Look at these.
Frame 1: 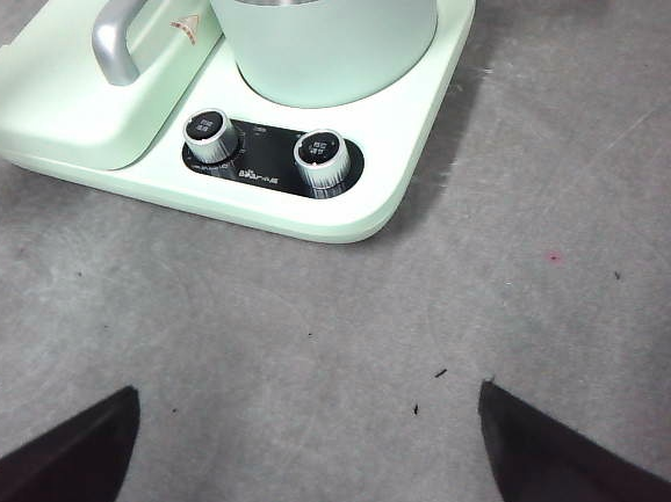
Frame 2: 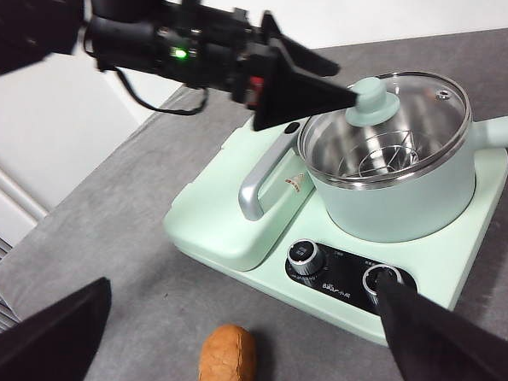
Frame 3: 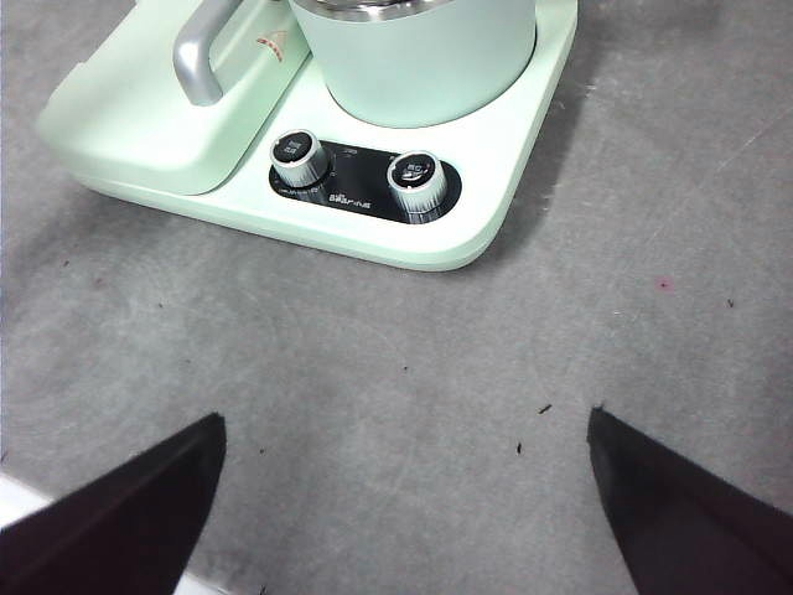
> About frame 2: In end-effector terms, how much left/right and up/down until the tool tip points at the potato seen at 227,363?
Left: 0.016 m, down: 0.220 m.
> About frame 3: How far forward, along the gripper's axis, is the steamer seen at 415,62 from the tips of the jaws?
0.252 m.
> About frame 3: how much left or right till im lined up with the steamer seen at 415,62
Right: 0.005 m.
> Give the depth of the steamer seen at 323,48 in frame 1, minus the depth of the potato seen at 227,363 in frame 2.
-0.056 m.
